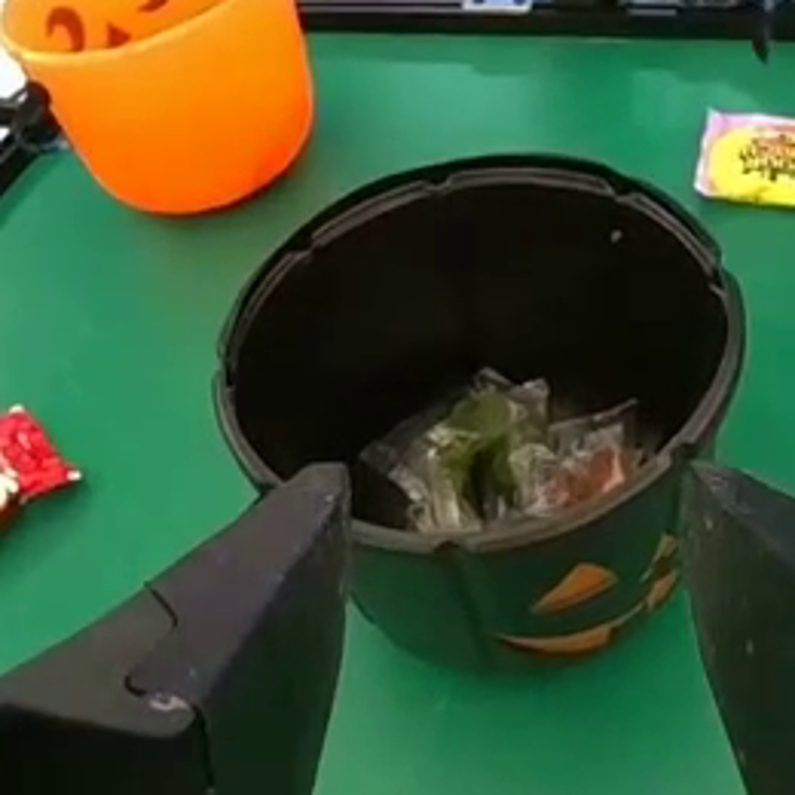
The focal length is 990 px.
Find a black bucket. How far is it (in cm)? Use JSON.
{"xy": [518, 267], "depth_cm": 41.4}
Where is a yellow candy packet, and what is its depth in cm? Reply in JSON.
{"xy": [769, 154], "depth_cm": 54.5}
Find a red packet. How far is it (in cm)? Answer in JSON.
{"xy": [1, 466], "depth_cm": 49.8}
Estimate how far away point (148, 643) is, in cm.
6.7
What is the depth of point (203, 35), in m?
0.519
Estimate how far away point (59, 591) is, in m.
0.450
